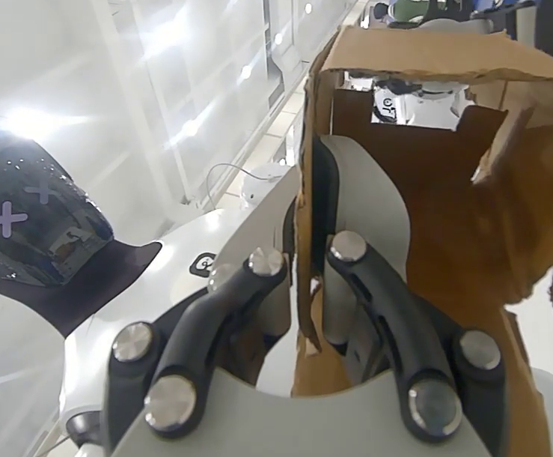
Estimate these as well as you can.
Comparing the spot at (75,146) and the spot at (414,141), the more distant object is the spot at (75,146).
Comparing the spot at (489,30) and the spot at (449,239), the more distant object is the spot at (489,30).
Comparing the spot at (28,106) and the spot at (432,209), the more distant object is the spot at (28,106).
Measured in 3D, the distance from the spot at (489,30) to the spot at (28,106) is 394.1 cm.
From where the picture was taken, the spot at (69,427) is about 39.6 cm away.
